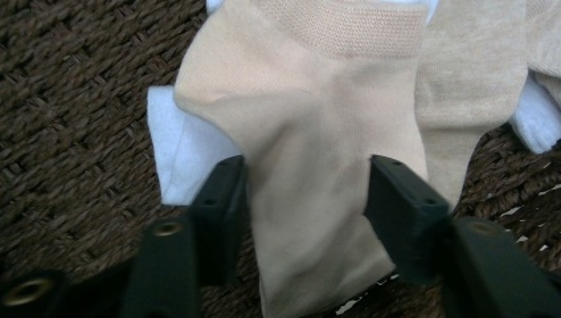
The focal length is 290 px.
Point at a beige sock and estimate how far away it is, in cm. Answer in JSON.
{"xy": [473, 68], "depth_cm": 11.6}
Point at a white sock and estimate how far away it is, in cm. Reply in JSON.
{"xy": [536, 117], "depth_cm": 13.2}
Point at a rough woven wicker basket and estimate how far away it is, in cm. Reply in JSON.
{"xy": [87, 51], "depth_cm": 11.7}
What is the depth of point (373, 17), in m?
0.105
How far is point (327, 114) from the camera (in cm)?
9.4
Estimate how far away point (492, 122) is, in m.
0.122
